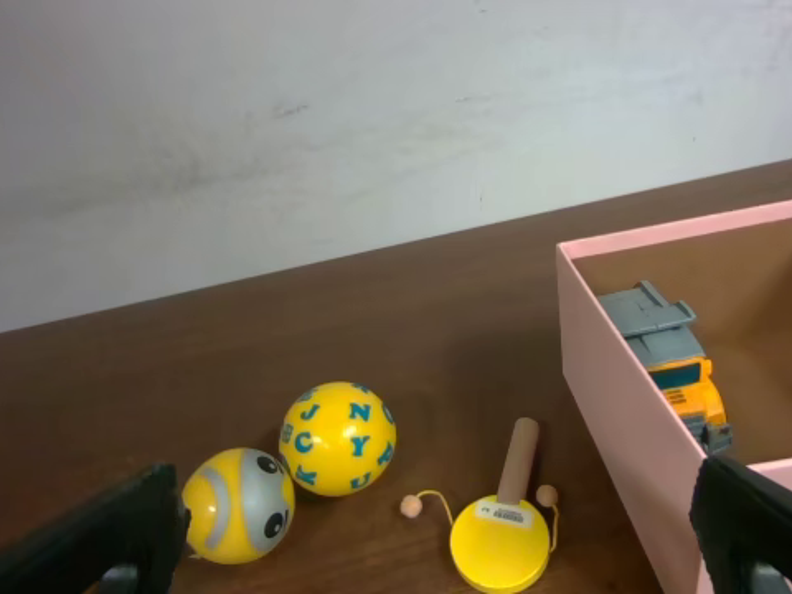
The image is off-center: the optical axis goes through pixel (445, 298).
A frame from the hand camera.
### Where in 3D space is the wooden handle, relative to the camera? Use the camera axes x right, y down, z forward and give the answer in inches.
1.9, 3.1, 12.4

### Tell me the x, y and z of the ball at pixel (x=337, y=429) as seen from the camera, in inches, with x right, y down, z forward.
-2.2, 2.7, 11.1

